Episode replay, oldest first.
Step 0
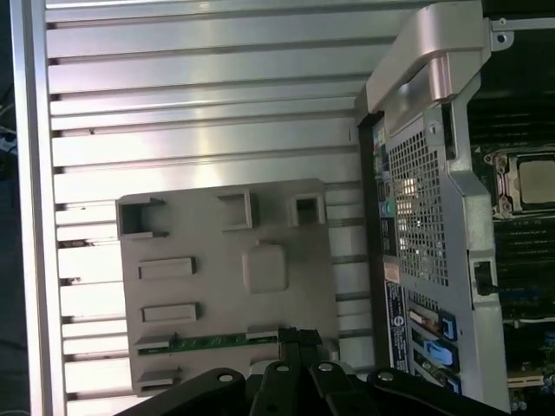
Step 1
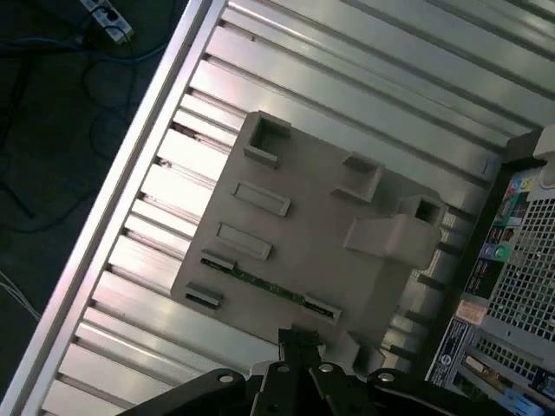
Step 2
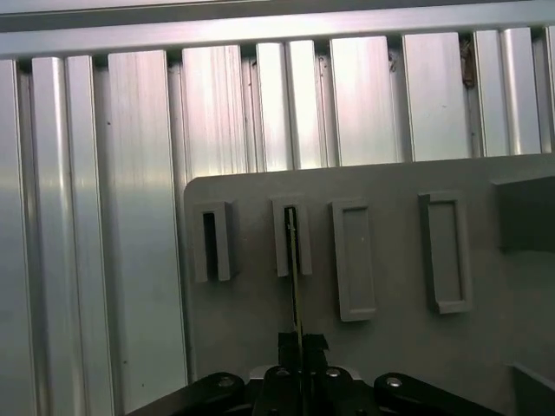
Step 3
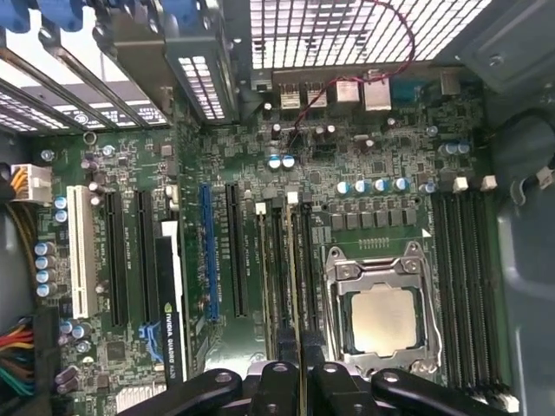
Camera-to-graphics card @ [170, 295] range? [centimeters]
16.6 cm

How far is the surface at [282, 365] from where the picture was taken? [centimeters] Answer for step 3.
12.2 cm

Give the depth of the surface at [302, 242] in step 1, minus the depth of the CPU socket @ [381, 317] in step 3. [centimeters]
11.3 cm

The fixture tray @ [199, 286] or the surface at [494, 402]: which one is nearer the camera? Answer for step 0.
The surface at [494, 402]

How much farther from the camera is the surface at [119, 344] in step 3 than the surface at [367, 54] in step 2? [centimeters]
4.6 cm

